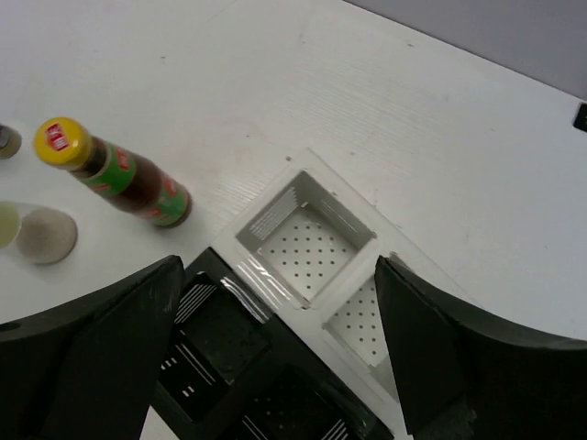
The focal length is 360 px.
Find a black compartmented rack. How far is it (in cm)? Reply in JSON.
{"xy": [241, 379], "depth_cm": 25.2}
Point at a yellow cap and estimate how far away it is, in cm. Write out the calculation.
Location: (61, 141)
Edge pixels: (52, 165), (74, 121)
Apparent span = √((74 − 52)² + (165 − 121)²) = 49 px
Physical span ≈ 3.1 cm
Distance from the camera = focal length × physical span / apparent span = 360 × 3.1 / 49 = 22.8 cm
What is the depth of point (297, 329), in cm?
25.7
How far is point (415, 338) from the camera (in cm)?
10.3
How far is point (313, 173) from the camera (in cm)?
27.5
